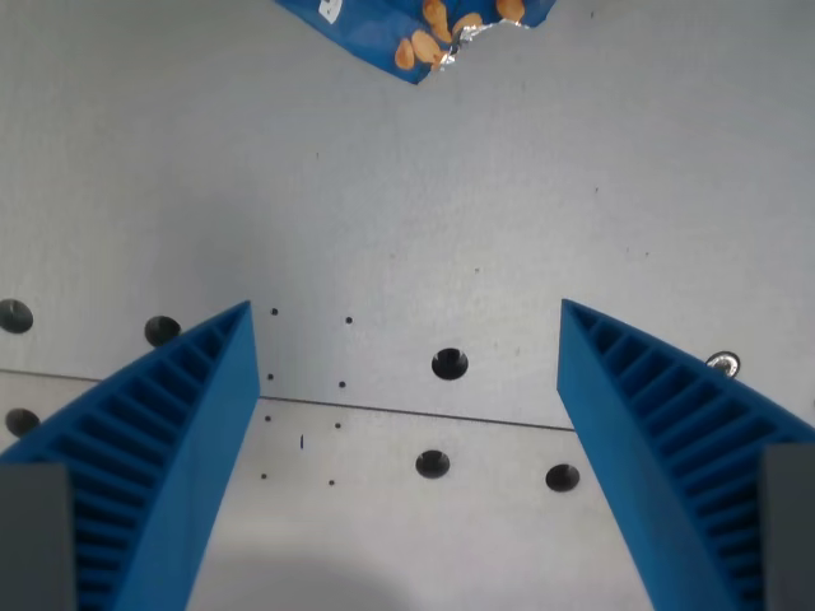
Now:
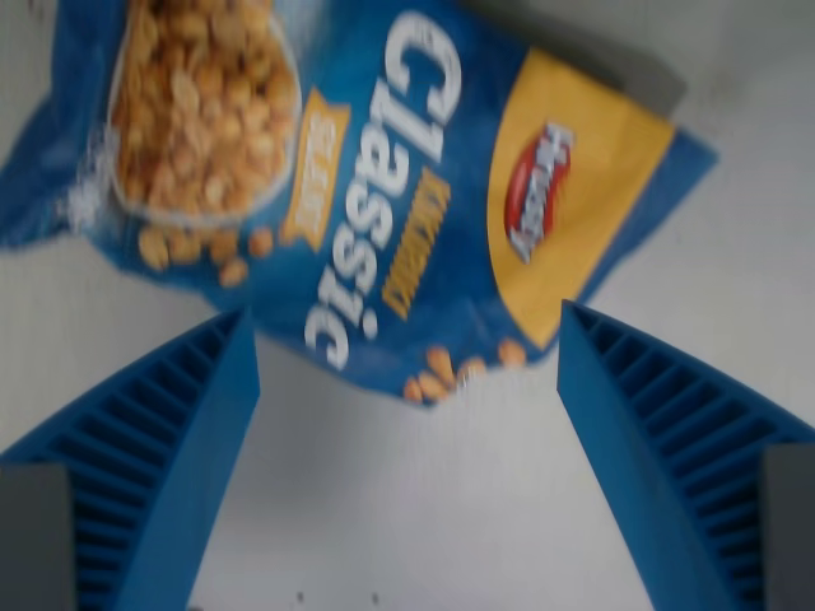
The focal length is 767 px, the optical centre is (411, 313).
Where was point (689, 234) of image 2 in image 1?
out of view
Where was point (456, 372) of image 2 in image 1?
[452, 26]
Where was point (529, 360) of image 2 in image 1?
[527, 18]
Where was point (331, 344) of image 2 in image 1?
out of view
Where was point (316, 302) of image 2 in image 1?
out of view
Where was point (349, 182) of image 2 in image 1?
out of view
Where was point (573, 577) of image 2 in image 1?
[548, 315]
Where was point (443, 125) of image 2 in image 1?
out of view
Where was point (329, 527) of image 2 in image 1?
[308, 239]
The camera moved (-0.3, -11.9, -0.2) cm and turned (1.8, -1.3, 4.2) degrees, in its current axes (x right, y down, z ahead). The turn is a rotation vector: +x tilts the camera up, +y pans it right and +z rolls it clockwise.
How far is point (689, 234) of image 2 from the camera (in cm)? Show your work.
Match in image 1: out of view, so can't triangulate
Depth ~ 30.4 cm
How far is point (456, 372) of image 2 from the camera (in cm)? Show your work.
Match in image 1: (452, 26)
Lens distortion: small
With the camera's turn undone = (452, 26) rotated by (-1.8, 1.3, -4.2) degrees = (449, 50)
Shift in y = 50 - 372 = -322 px
Pixels from centre = 50 - 313 = -263 px
Depth = (focal length * move down - pixels from centre * move ahead) / shift = (767 * (-11.9) - (-263) * (-0.2)) / (-322) = (-9127.3 - 52.6) / (-322) = -9179.9 / (-322) = 28.5 cm
